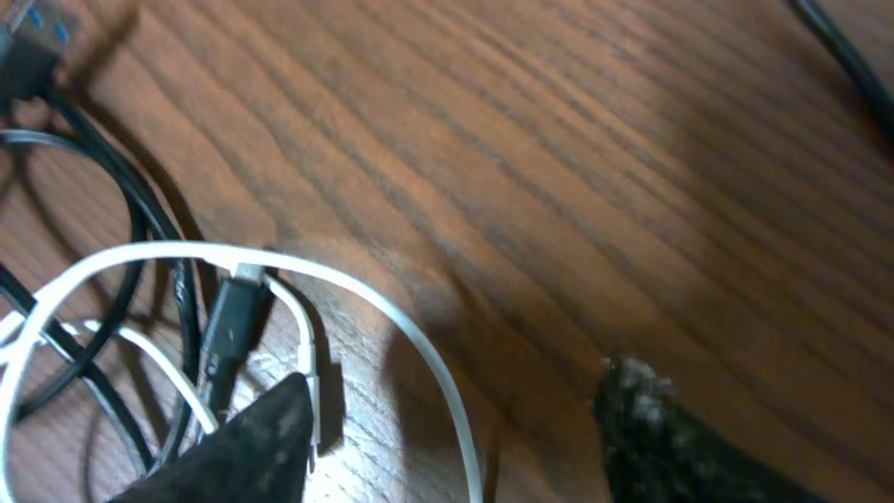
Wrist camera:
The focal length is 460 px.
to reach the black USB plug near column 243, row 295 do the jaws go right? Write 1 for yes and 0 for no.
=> 0
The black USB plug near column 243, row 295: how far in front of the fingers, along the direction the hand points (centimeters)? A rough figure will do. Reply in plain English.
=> Looking down the gripper's axis, the fingertips are behind the black USB plug near column 243, row 295 by 3 cm.
